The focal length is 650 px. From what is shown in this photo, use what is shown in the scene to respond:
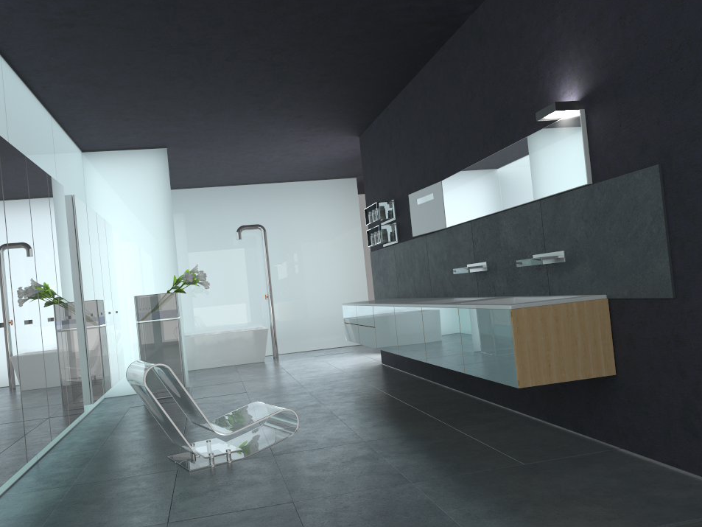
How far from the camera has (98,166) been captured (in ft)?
32.8

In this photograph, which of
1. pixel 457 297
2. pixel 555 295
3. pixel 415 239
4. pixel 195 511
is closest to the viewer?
pixel 195 511

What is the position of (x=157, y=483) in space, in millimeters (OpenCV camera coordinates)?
(-1445, 1637, 4817)

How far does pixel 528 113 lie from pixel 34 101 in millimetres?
5315

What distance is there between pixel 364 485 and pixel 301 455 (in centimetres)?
108

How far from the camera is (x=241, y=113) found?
884 centimetres

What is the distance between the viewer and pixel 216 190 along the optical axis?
46.5 ft

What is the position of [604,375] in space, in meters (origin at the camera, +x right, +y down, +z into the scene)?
(1.74, 0.77, 4.50)

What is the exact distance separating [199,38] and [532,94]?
312 centimetres

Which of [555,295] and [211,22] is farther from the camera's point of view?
[211,22]

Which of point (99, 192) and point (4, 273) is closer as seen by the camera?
point (4, 273)

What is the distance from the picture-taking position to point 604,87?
4.41 m

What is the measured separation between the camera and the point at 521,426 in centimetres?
551

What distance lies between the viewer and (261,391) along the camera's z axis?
9.03 metres

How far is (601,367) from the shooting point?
450 centimetres

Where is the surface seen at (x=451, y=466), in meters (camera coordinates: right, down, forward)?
(0.70, 1.41, 4.52)

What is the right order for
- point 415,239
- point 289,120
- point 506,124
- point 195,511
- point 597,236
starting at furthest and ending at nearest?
point 289,120 → point 415,239 → point 506,124 → point 597,236 → point 195,511

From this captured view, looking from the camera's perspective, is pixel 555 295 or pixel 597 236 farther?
pixel 555 295

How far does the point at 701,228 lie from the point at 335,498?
2.67 m

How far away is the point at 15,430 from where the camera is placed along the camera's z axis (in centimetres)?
410

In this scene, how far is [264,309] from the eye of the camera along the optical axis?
1423 centimetres

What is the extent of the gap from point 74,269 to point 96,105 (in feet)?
7.25

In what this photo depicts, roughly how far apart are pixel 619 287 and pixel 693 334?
683 millimetres
